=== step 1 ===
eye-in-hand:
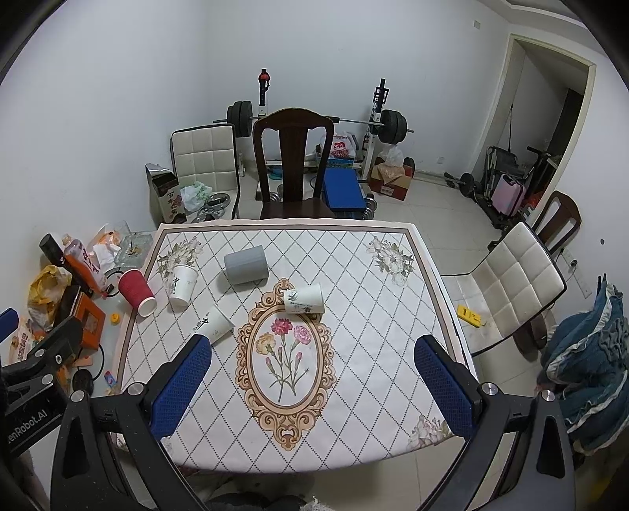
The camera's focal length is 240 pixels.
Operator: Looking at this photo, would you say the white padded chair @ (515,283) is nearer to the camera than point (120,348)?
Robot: No
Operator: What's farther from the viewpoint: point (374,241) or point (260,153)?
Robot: Point (260,153)
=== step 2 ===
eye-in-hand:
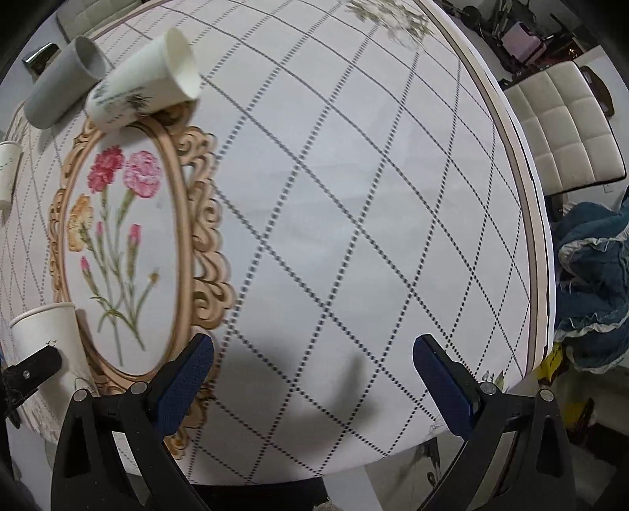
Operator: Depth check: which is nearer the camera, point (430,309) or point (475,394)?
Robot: Point (475,394)
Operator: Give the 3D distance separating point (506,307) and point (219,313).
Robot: ~25.8 centimeters
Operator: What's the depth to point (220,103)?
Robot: ~15.1 centimeters
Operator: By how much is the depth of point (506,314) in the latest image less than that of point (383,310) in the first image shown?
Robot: 39.7 centimeters
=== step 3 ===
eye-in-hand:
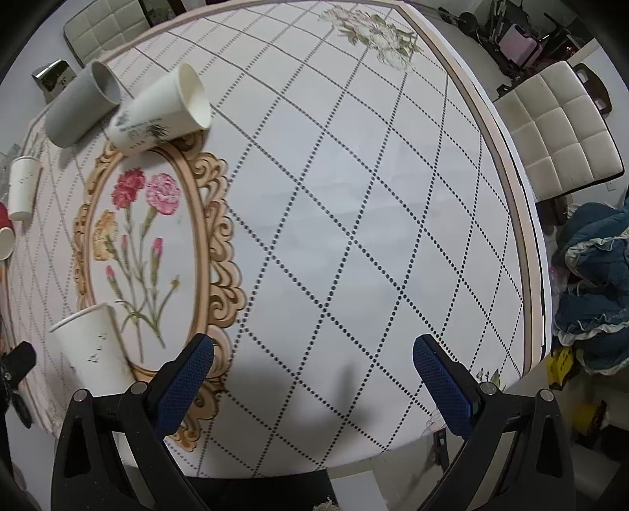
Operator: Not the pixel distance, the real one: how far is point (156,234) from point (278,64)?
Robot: ~22.1 centimeters
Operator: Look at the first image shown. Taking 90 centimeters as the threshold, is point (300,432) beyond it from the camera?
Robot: No
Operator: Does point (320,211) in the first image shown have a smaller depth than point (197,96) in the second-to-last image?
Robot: No
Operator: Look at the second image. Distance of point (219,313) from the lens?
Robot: ~15.4 centimeters
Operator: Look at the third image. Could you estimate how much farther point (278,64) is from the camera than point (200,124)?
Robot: ~3.1 centimeters
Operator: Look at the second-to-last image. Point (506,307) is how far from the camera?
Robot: ~18.1 centimeters
